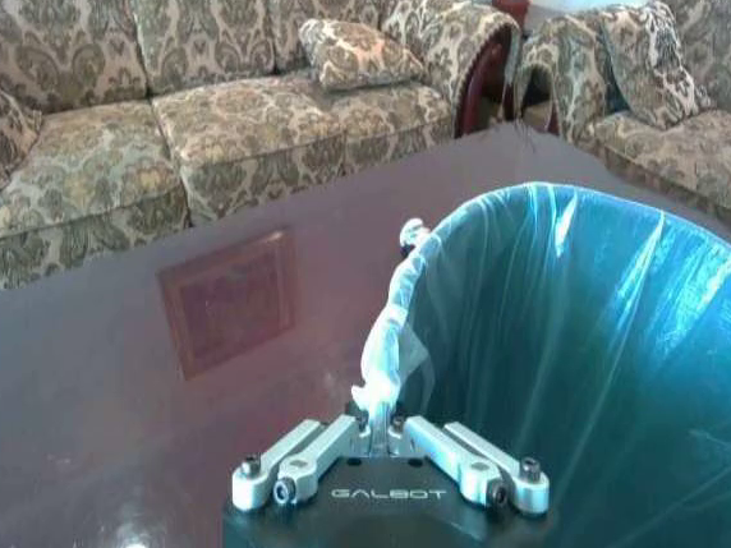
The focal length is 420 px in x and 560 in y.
Q1. Judging from the image, how far is the surface at 139,285 from the surface at 189,73? A rough figure will do.
A1. 108 cm.

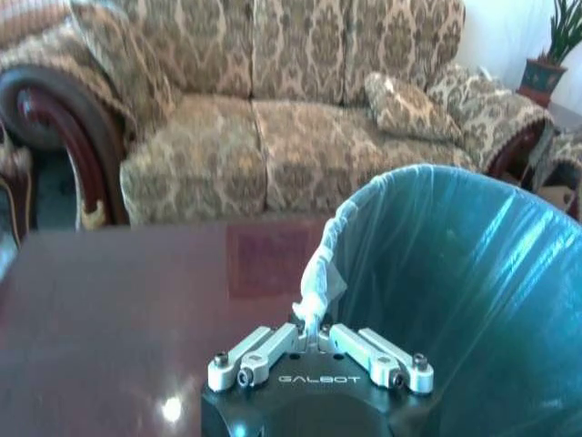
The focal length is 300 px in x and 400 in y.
Q2. Judging from the image, how far is the surface at 142,194 from the surface at 506,147? A rough figure will do.
A2. 164 cm.

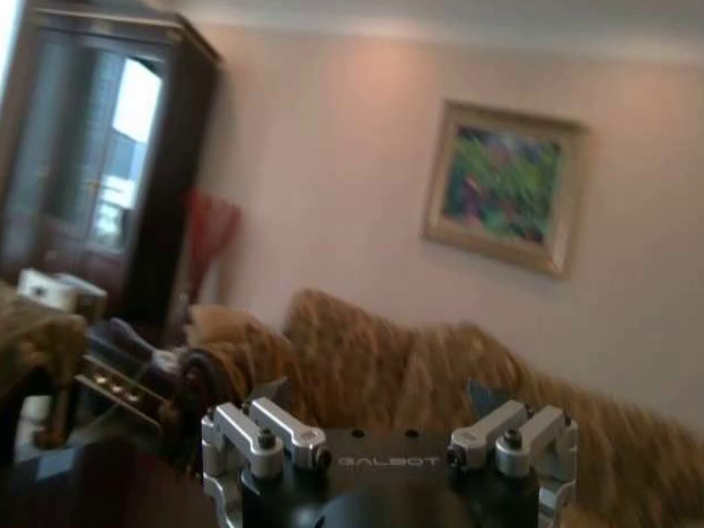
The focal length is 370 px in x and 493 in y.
Q3. Judging from the image, how far is the surface at 433,210 from the surface at 128,41? A rough figure will do.
A3. 243 cm.

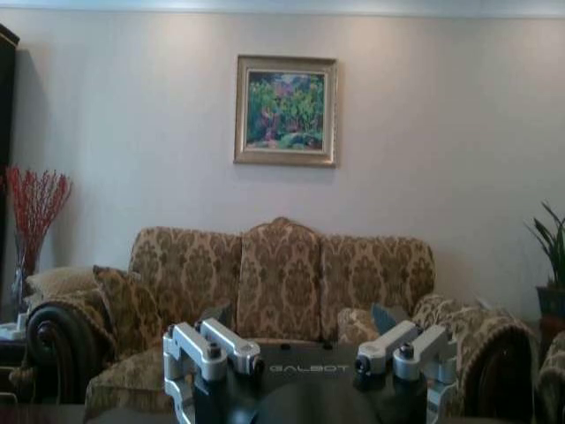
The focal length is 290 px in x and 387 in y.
Q4. Judging from the image, how far is the surface at 375,129 from the surface at 335,215? A rough figure will do.
A4. 61 cm.

